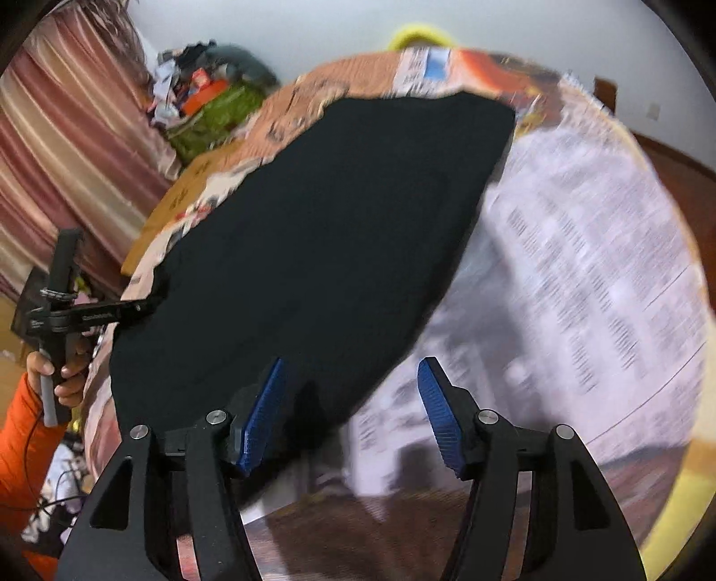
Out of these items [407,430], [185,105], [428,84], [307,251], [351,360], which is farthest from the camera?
[185,105]

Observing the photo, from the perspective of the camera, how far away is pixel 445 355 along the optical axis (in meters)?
0.13

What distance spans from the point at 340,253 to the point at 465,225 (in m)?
0.08

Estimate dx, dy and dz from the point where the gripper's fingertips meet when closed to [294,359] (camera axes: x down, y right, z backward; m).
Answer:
(-0.003, -0.031, -0.021)

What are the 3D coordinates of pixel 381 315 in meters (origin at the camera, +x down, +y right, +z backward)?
(0.008, 0.017, -0.145)

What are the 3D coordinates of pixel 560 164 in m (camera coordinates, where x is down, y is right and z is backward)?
(-0.108, 0.169, -0.153)

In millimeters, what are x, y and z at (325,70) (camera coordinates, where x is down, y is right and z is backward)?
(-585, -60, -524)

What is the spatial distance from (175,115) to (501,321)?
1.95 metres

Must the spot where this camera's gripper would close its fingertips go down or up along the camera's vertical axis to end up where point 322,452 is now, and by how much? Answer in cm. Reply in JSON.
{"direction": "down", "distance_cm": 4.0}

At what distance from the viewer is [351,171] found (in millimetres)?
213

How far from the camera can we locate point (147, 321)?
23.1 centimetres

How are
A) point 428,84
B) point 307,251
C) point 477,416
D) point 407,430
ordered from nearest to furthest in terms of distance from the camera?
1. point 477,416
2. point 407,430
3. point 307,251
4. point 428,84

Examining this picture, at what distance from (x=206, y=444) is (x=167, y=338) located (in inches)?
7.35

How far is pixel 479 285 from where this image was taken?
14.0 cm

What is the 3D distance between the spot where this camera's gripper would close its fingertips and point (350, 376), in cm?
0.7

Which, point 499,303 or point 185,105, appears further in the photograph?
point 185,105

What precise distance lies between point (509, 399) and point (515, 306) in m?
0.05

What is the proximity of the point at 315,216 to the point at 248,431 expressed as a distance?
0.561 ft

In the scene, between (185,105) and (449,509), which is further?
(185,105)

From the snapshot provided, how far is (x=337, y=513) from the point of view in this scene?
0.339 feet

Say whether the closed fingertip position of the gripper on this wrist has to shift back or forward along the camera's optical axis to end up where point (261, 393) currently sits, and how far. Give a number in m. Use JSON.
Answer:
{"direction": "back", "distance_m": 0.041}

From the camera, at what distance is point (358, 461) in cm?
11.7

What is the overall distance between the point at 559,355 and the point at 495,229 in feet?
0.27

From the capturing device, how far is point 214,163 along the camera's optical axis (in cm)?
69.4

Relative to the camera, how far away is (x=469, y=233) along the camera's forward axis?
0.15 m

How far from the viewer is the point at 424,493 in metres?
0.10

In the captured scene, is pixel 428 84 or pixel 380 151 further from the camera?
pixel 428 84
